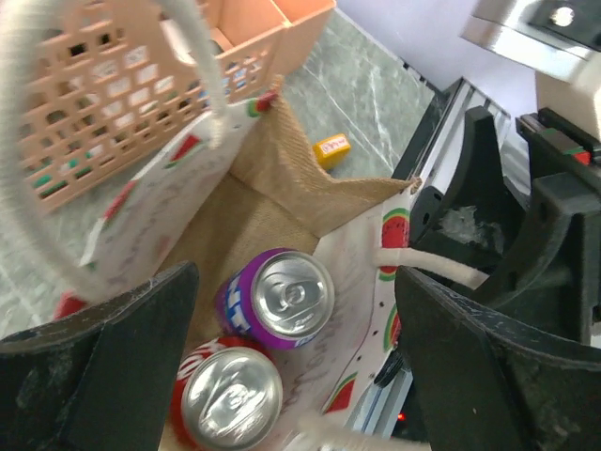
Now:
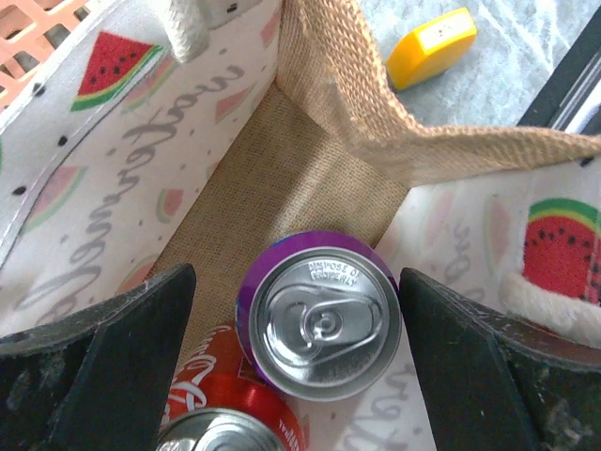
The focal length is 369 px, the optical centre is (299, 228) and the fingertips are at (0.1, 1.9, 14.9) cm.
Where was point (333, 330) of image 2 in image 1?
[298, 298]
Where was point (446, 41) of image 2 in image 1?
[334, 150]
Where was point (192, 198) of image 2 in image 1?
[172, 245]
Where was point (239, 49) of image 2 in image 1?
[226, 147]
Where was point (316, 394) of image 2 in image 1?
[290, 337]
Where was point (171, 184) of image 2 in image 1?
[165, 230]
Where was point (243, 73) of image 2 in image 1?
[223, 161]
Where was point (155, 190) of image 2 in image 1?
[158, 232]
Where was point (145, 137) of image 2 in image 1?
[168, 193]
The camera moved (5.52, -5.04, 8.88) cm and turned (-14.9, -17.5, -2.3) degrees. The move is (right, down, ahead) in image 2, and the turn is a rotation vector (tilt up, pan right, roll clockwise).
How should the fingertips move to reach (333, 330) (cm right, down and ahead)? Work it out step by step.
In image 1: (298, 298)
Lens distortion: small
Corrected for the turn = (298, 298) rotated by (14.9, 17.5, 2.3) degrees = (413, 204)
Disparity in y = 204 - 330 = -126 px
Pixels from centre = 204 - 228 = -24 px
Depth = (focal length * move down - pixels from centre * move ahead) / disparity = (369 * (-5.04) - (-24) * 8.88) / (-126) = (-1859.76 - (-213.12)) / (-126) = -1646.64 / (-126) = 13.1 cm
Right of the camera = (x - centre x) * depth / focal length = (333 - 299) * 13.1 / 369 = 1.2 cm
Down from the camera = (y - centre y) * depth / focal length = (330 - 228) * 13.1 / 369 = 3.6 cm
From the fingertips = (right, down, depth) - fingertips = (1.2, 3.6, 13.1) - (0.1, 1.9, 14.9) = (1.1, 1.7, -1.8) cm
Would closing now pinch that exact spot? maybe
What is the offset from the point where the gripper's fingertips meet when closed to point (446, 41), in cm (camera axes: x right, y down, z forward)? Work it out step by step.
In image 1: (334, 150)
Lens distortion: small, but there's too little parallax to triangulate reliably
Depth ≈ 19.8 cm
Right of the camera = (x - centre x) * depth / focal length = (446 - 299) * 19.8 / 369 = 7.9 cm
Down from the camera = (y - centre y) * depth / focal length = (41 - 228) * 19.8 / 369 = -10.0 cm
From the fingertips = (right, down, depth) - fingertips = (7.9, -10.0, 19.8) - (0.1, 1.9, 14.9) = (7.8, -11.9, 4.9) cm
Would closing now pinch that exact spot? no
